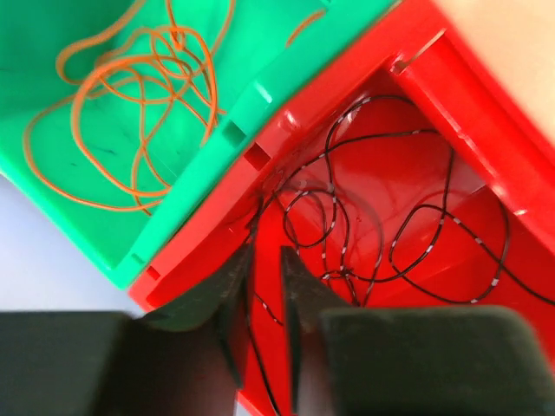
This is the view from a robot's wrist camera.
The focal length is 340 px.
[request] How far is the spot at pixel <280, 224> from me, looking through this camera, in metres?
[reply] Close to 0.207 metres.
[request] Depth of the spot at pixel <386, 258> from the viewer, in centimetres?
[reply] Looks like 19.1 centimetres.
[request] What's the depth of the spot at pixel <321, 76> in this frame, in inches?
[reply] Maybe 3.8 inches.
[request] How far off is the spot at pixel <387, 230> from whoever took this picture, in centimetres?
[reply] Depth: 18.2 centimetres.
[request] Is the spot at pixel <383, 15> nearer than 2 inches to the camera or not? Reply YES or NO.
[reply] NO.
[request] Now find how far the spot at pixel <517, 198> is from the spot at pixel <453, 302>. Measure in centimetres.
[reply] roughly 7.0 centimetres
